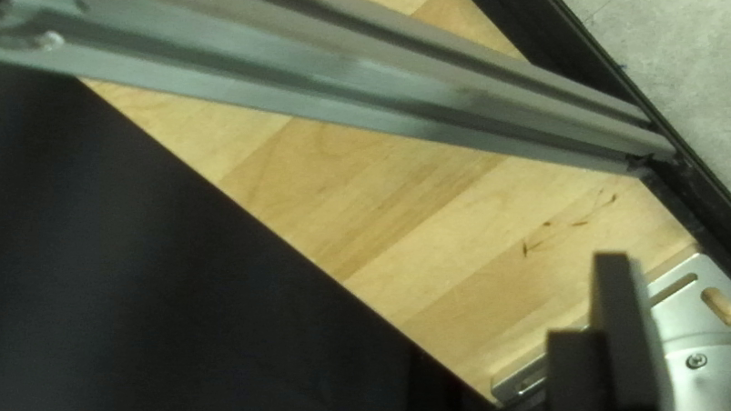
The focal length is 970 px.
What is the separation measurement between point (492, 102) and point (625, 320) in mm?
126

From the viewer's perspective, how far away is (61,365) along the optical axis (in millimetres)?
445

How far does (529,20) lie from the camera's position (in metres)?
0.35

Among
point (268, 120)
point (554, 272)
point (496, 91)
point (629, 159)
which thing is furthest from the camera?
point (554, 272)

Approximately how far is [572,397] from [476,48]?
0.14 meters

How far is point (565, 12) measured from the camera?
360 mm

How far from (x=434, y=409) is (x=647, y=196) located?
0.15 metres

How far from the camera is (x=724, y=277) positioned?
0.42m

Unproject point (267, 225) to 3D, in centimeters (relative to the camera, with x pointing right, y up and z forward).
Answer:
(-4.1, -0.9, 42.6)

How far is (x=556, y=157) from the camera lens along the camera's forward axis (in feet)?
1.02

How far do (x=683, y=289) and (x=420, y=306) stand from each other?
12.1cm

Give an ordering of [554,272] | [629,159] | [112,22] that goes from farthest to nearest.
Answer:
[554,272] > [629,159] > [112,22]

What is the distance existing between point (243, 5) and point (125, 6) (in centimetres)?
2.2

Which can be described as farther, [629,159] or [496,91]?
[629,159]

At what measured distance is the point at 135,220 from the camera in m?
0.47

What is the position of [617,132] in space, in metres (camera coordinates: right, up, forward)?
(0.084, 0.024, 0.317)

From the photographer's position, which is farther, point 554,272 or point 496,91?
point 554,272

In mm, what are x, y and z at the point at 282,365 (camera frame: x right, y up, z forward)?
(-42, -84, 515)

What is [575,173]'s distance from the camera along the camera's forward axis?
402 mm

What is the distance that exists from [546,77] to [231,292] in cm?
25.1

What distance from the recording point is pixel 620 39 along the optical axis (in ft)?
1.20

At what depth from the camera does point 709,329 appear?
1.436 feet

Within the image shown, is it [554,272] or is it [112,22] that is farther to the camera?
[554,272]
